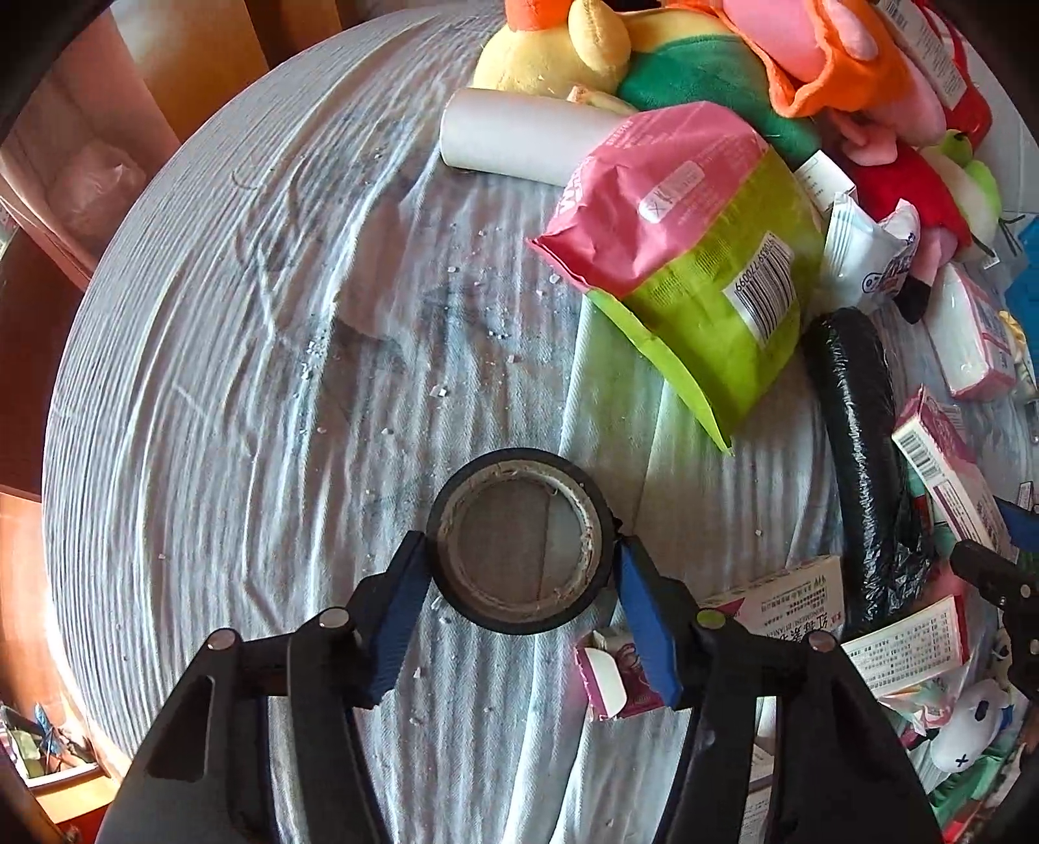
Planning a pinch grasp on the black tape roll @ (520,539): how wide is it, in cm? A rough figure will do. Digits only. 6
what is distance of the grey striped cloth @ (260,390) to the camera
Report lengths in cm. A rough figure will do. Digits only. 14
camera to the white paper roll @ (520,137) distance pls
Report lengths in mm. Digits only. 139
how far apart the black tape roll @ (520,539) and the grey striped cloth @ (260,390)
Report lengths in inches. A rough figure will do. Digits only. 5
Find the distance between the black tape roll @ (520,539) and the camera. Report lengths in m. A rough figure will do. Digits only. 0.13
